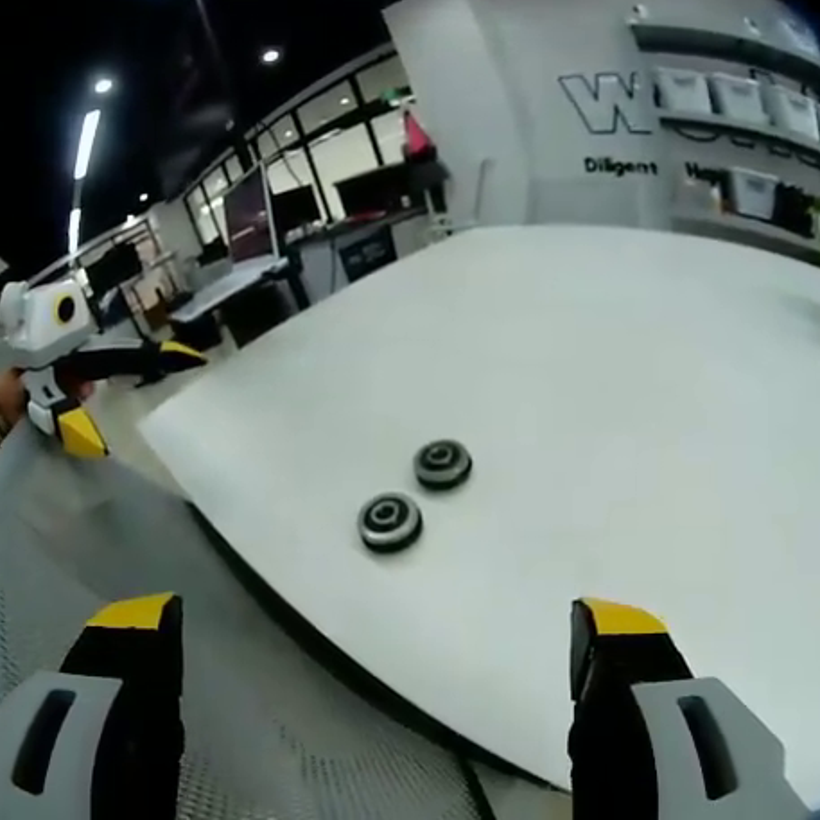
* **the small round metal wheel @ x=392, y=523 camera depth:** 239 mm.
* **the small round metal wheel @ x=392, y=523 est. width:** 43 mm.
